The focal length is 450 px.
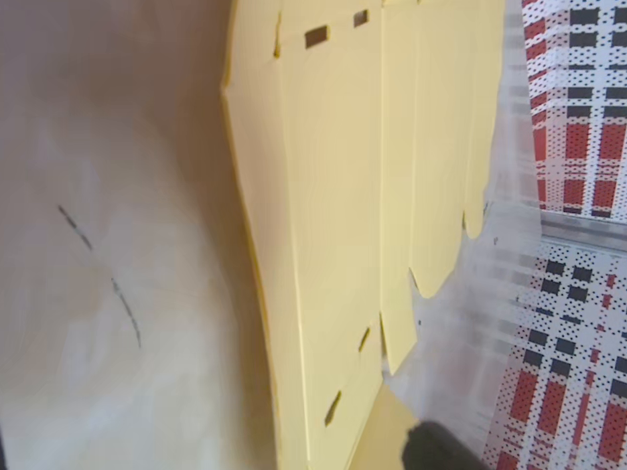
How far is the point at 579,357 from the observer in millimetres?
792

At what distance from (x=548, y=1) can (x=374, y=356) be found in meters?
0.407

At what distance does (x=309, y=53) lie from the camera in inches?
5.79

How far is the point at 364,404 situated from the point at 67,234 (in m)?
0.204

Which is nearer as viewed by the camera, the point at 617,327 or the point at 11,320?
the point at 11,320

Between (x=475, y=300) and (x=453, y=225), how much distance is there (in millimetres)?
149

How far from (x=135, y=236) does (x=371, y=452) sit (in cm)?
19.3

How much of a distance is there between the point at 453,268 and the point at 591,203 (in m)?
0.497

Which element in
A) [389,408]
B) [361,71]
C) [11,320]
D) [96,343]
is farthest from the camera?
[389,408]

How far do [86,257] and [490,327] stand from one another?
553 mm

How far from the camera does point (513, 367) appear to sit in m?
0.817

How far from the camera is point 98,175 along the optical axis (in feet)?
0.322

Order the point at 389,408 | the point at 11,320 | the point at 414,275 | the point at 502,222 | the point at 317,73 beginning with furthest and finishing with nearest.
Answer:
1. the point at 502,222
2. the point at 414,275
3. the point at 389,408
4. the point at 317,73
5. the point at 11,320

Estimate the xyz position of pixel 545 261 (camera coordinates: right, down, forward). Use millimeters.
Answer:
(359, 34, 851)

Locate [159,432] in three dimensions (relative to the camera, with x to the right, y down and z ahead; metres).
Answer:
(-0.048, 0.056, 0.137)

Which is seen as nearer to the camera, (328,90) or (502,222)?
(328,90)

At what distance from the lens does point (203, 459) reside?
15.9cm

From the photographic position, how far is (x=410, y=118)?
249 millimetres

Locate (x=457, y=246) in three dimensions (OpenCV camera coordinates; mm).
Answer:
(105, 6, 387)

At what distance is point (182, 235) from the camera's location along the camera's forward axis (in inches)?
4.99

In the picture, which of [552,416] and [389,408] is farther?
[552,416]

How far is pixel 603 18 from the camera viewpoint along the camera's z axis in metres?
0.502

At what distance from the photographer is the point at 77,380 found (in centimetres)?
10.6
